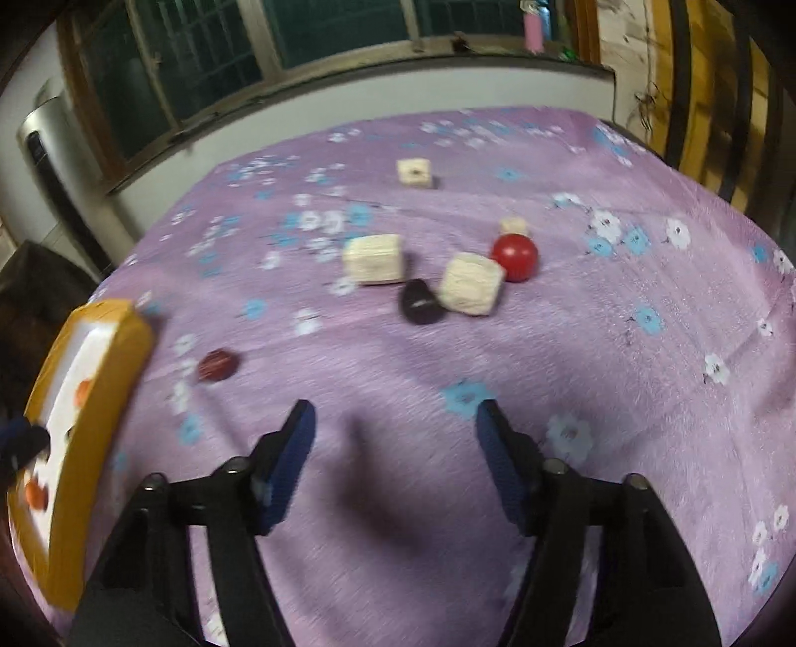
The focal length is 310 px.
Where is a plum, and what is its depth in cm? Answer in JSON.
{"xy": [421, 301], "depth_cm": 15.5}
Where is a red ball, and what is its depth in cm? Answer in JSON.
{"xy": [513, 258], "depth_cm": 15.8}
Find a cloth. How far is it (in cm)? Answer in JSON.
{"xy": [597, 348], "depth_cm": 13.3}
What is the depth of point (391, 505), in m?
0.111
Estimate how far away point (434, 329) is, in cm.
16.1
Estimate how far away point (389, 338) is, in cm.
16.3
